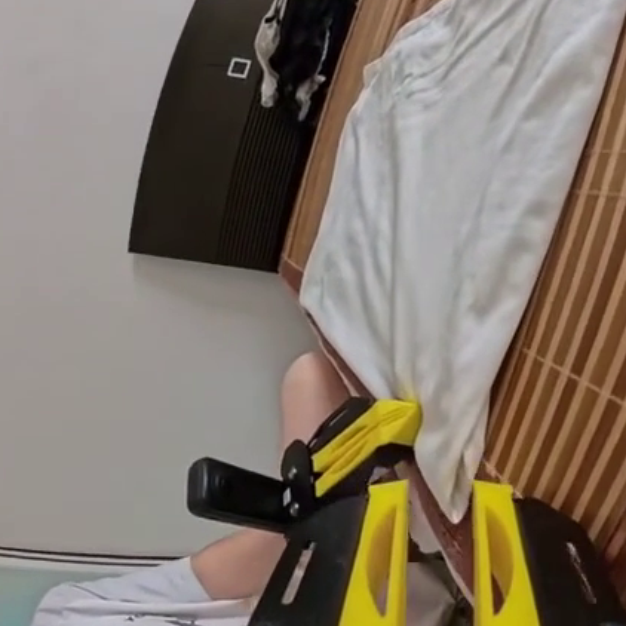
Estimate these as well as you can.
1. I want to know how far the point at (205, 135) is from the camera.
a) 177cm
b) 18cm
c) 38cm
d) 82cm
a)
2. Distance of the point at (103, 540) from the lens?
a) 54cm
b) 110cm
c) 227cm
c)
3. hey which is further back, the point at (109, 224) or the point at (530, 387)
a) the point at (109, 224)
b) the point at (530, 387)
a)
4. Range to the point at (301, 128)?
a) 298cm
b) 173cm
b)
